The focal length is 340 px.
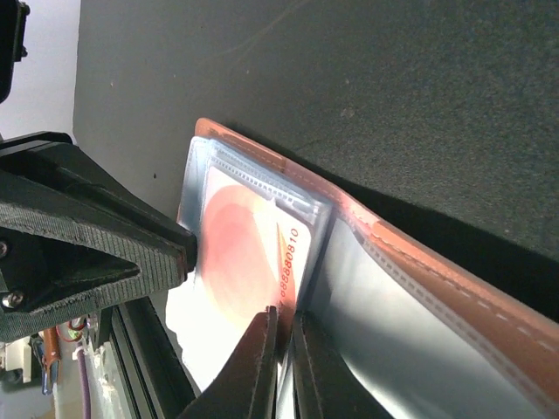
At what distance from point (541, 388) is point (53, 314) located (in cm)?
14.7

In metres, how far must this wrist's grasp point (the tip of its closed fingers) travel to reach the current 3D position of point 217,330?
0.041

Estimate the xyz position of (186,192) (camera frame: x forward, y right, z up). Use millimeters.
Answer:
(141, -37, 7)

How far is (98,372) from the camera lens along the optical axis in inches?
12.50

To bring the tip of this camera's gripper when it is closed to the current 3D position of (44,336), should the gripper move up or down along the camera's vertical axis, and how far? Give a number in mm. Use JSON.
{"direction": "down", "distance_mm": 213}

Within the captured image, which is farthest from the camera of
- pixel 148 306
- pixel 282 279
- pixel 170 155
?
pixel 148 306

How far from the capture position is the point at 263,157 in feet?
0.381

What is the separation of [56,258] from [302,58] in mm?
130

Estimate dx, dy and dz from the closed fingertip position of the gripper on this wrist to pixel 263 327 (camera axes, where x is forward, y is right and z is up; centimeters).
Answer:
(-1.5, -0.6, 0.6)

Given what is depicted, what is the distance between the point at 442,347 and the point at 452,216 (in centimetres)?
2.7

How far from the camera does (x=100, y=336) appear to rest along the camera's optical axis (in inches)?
11.75

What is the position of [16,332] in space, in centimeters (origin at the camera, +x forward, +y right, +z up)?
(12.7, -9.8, -4.6)

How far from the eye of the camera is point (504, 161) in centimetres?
6.1

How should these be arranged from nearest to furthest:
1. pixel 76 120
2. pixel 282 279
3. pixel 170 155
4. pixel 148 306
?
pixel 282 279
pixel 170 155
pixel 148 306
pixel 76 120

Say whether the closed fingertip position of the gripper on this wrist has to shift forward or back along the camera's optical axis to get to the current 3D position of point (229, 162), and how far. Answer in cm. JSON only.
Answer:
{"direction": "forward", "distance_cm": 2.1}

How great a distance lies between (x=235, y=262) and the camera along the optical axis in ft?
0.374

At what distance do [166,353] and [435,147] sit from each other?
212mm

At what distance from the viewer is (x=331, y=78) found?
0.095 m

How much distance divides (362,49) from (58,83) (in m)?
0.609

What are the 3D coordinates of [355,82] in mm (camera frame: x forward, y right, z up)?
(88, 21, 33)

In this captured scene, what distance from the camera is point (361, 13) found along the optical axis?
86 millimetres

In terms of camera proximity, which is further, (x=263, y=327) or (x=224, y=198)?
(x=224, y=198)

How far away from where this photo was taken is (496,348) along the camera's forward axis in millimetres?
62

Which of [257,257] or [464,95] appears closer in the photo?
[464,95]

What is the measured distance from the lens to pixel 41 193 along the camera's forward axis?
0.115 m

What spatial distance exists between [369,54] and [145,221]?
3.84 inches

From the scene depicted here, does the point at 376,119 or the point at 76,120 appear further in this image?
the point at 76,120
